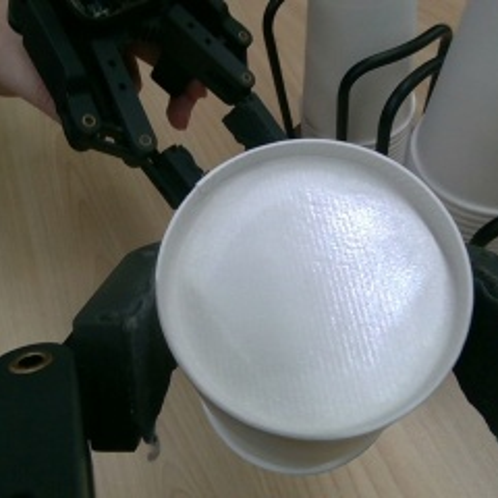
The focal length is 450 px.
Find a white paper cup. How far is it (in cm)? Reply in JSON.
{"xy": [316, 283], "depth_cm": 7.9}
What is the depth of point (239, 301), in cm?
7.8
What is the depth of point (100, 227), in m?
0.35
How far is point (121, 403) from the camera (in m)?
0.07
